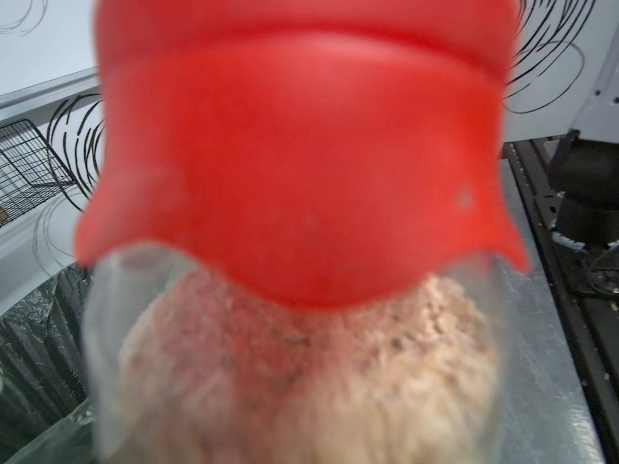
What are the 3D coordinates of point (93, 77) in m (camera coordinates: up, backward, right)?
(0.283, -0.465, -0.423)

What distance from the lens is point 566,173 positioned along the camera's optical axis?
351 millimetres

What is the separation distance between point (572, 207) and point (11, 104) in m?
0.829

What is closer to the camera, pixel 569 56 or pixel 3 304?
pixel 3 304

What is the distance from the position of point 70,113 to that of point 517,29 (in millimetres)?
822

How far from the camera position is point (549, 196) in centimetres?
48.0

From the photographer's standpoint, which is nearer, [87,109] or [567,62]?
[87,109]

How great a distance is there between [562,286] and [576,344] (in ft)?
0.252

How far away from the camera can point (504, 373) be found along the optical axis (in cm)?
30.6

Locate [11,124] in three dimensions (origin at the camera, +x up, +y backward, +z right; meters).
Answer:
(0.161, -0.365, -0.475)

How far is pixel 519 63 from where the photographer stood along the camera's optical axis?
55.5cm

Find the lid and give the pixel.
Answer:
(295, 161)

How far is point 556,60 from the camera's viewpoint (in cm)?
53.9

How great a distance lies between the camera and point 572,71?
21.38 inches

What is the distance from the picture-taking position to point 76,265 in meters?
0.235

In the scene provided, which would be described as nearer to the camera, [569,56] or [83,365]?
[83,365]

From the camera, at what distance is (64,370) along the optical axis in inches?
8.09

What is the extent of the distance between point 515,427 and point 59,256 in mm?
707
